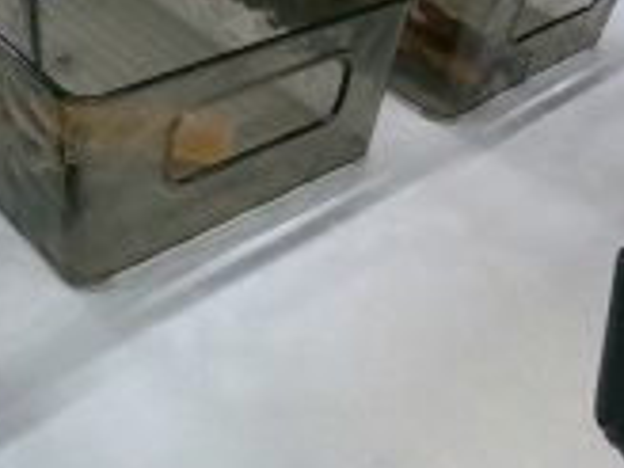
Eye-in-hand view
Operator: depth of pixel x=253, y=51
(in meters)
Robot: 0.260 m
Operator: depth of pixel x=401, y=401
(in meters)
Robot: 0.263 m
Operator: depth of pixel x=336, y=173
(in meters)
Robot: 0.349 m
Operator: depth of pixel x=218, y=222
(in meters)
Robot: 0.305 m
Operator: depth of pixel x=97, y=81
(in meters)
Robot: 0.366 m
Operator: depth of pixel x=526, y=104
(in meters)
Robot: 0.419 m
